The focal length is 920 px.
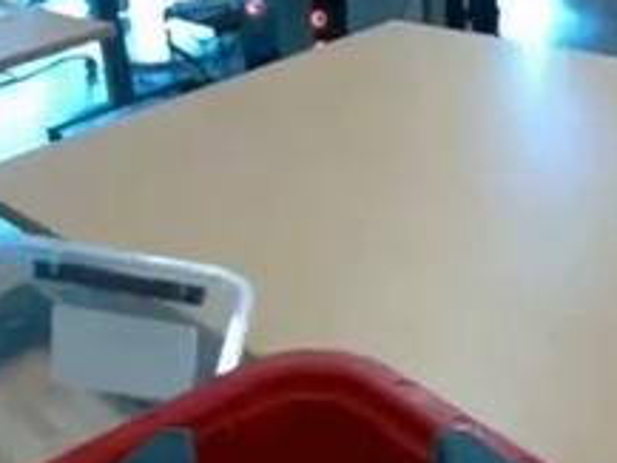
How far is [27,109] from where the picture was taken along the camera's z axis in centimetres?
346.8

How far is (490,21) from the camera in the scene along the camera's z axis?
331.8 centimetres

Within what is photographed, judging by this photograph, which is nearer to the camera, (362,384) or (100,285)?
(362,384)

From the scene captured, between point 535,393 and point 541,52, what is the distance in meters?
0.724

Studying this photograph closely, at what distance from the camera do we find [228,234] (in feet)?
2.861

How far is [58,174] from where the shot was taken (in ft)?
3.444

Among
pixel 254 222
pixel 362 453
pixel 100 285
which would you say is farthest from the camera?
pixel 254 222

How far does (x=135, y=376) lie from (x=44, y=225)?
0.385m

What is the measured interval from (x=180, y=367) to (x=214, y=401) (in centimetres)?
21.5

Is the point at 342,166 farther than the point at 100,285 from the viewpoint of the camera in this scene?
Yes

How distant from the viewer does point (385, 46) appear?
4.412 feet

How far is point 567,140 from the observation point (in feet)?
3.213

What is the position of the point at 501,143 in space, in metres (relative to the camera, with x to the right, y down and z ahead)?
(0.199, -0.090, 0.990)

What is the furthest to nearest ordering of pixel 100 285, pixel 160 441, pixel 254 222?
pixel 254 222 > pixel 100 285 > pixel 160 441

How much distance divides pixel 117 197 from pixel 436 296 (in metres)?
0.393

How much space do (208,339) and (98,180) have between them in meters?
0.487

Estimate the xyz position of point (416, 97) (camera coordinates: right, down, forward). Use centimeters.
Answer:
(12.7, -15.9, 113.9)

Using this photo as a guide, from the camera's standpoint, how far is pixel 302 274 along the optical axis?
78.6 cm

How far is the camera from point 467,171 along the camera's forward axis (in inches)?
37.03

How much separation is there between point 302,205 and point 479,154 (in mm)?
199

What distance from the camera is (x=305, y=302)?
748 mm

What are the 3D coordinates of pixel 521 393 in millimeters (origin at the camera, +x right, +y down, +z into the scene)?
(141, 108, 619)

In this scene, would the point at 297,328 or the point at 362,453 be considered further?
the point at 297,328
